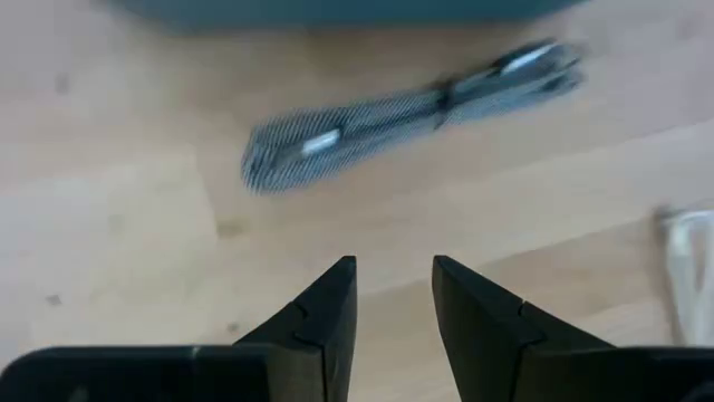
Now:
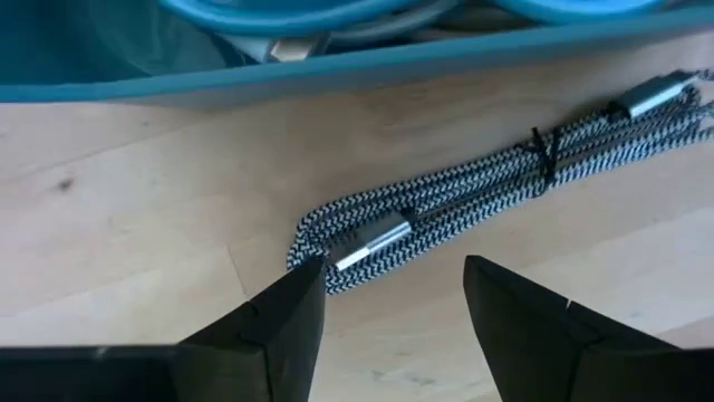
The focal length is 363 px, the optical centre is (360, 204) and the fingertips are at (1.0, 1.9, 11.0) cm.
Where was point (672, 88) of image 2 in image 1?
[539, 49]
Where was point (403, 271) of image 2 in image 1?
[331, 179]
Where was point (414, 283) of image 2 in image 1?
[341, 190]
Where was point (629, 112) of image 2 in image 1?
[508, 64]
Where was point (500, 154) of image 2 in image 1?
[410, 92]
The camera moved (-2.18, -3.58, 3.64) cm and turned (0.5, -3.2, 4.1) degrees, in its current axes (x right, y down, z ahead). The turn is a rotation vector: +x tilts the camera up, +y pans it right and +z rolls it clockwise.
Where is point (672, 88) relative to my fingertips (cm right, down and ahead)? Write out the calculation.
In image 1: (539, 49)
Lens distortion: small
Corrected for the turn = (539, 49) rotated by (-0.5, 3.2, -4.1) degrees = (552, 35)
Disparity in x = 552 − 672 = -120 px
Pixels from centre = 552 − 360 = 192 px
Depth = (focal length × move right − pixels from centre × move ahead) ÷ disparity = (363 × (-2.18) − 192 × 3.64) ÷ (-120) = (-791.34 − 698.88) ÷ (-120) = -1490.22 ÷ (-120) = 12.4 cm
Right of the camera = (x − centre x) × depth ÷ focal length = (672 − 360) × 12.4 ÷ 363 = 10.7 cm
Down from the camera = (y − centre y) × depth ÷ focal length = (88 − 204) × 12.4 ÷ 363 = -4.0 cm
From the fingertips = (right, down, depth) − fingertips = (10.7, -4.0, 12.4) − (1.0, 1.9, 11.0) = (9.7, -5.9, 1.4) cm
Between the fingers? no
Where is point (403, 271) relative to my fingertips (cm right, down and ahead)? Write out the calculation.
In image 1: (331, 179)
Lens distortion: small
Corrected for the turn = (331, 179) rotated by (-0.5, 3.2, -4.1) degrees = (350, 184)
Disparity in y = 184 − 271 = -87 px
Pixels from centre = 184 − 204 = -20 px
Depth = (focal length × move down − pixels from centre × move ahead) ÷ disparity = (363 × (-3.58) − (-20) × 3.64) ÷ (-87) = (-1299.54 − (-72.8)) ÷ (-87) = -1226.74 ÷ (-87) = 14.1 cm
Right of the camera = (x − centre x) × depth ÷ focal length = (403 − 360) × 14.1 ÷ 363 = 1.7 cm
Down from the camera = (y − centre y) × depth ÷ focal length = (271 − 204) × 14.1 ÷ 363 = 2.6 cm
From the fingertips = (right, down, depth) − fingertips = (1.7, 2.6, 14.1) − (1.0, 1.9, 11.0) = (0.7, 0.7, 3.1) cm
Between the fingers? no
